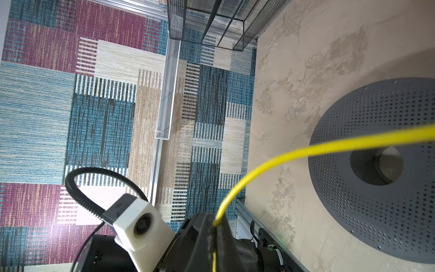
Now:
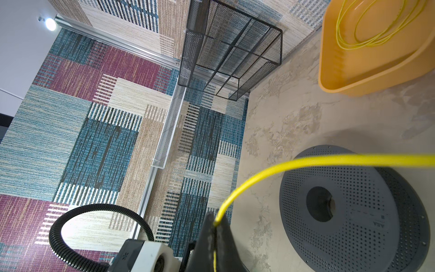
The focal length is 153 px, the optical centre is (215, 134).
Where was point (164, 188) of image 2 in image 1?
[173, 159]
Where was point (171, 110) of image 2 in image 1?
[166, 73]
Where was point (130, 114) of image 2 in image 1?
[122, 83]
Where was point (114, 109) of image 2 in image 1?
[102, 79]
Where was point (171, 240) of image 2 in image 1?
[188, 207]
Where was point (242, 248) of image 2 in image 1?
[260, 209]
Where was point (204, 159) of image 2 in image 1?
[211, 125]
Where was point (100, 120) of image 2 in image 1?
[90, 94]
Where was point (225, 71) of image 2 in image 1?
[225, 13]
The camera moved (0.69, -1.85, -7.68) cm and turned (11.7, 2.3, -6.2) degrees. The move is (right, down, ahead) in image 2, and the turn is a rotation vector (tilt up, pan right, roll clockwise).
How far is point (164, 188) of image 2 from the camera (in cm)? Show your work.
Same point in image 1: (173, 159)
Lens distortion: small
Corrected for the turn = (173, 159) rotated by (-11.7, -2.3, 6.2) degrees = (159, 188)
Parallax in x = 159 - 164 = -5 px, too small to triangulate
Estimated depth ~ 71.4 cm
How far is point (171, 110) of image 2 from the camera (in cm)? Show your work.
Same point in image 1: (166, 73)
Lens distortion: small, but non-square pixels can throw off triangulation
Estimated depth ~ 72.9 cm
